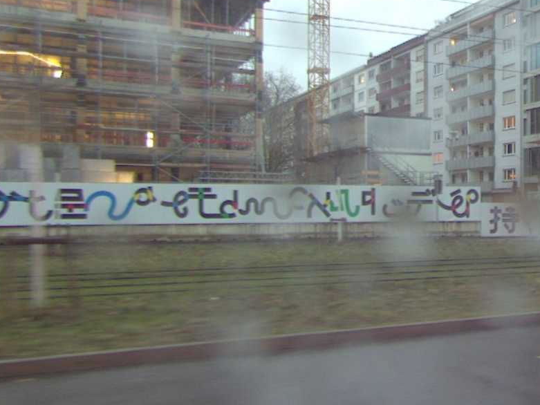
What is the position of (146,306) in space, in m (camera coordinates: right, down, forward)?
(-1.63, 1.38, 10.04)

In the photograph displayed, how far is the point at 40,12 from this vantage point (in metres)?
9.29

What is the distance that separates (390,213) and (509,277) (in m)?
26.3

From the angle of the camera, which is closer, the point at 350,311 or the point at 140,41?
the point at 350,311

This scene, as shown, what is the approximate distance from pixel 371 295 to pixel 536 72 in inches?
2357

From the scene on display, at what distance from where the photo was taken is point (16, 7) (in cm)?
957

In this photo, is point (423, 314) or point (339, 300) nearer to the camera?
point (423, 314)

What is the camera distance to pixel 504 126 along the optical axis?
7515 cm

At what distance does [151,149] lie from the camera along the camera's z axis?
45.2m

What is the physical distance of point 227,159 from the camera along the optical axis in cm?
4490

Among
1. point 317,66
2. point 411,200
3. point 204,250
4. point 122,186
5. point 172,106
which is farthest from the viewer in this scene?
point 317,66

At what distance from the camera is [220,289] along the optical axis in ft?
40.8

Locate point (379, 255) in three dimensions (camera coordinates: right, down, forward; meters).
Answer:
(3.21, 1.49, 19.73)

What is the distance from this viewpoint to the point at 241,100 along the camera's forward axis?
152ft

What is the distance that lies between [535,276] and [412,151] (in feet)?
138

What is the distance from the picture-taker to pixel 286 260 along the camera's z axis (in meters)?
18.4

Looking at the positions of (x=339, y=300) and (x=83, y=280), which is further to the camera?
(x=83, y=280)

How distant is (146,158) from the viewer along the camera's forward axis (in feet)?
142

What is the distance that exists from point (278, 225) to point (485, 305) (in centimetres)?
2989

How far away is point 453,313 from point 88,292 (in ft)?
23.1

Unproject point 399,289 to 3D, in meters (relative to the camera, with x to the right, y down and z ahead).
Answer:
(2.27, 1.46, 11.74)

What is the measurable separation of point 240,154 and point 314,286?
34313 mm

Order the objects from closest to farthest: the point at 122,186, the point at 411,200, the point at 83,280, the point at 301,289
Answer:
the point at 301,289, the point at 83,280, the point at 122,186, the point at 411,200
